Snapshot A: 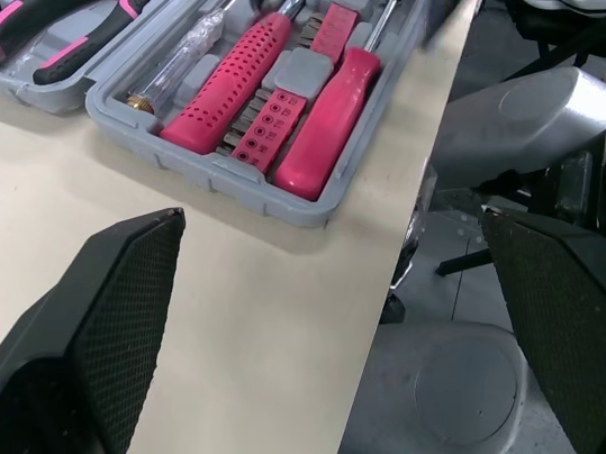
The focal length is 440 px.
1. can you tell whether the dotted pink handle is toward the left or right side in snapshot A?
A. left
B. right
A
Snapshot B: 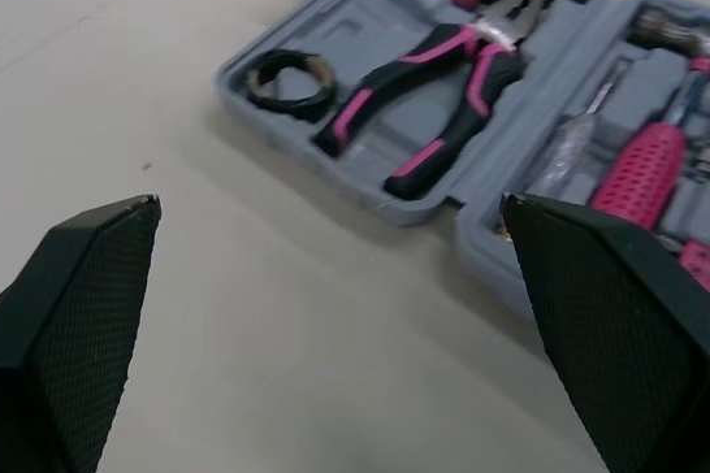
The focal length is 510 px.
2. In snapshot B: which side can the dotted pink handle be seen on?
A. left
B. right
B
